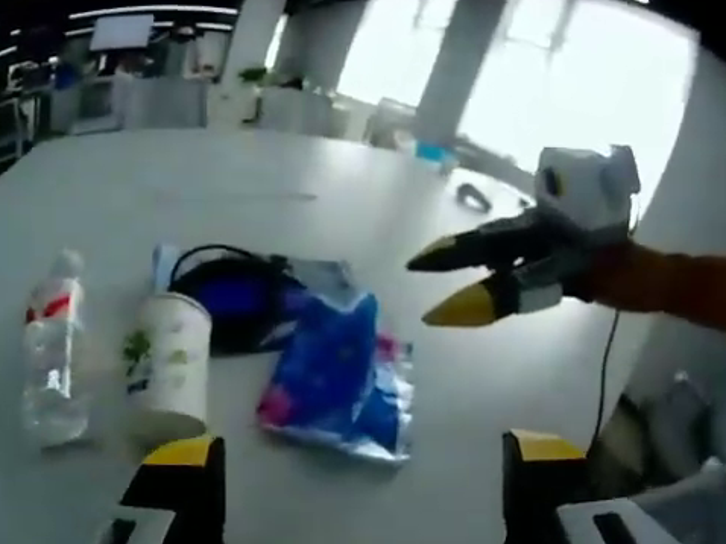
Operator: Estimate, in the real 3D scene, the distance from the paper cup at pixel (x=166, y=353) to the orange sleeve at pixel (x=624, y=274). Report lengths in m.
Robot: Around 0.328 meters.
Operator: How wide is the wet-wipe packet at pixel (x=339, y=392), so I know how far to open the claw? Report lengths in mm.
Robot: Around 111 millimeters.
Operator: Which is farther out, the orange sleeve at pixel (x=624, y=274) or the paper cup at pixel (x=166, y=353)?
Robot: The orange sleeve.
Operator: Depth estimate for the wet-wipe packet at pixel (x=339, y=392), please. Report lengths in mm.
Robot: Around 219 millimeters.
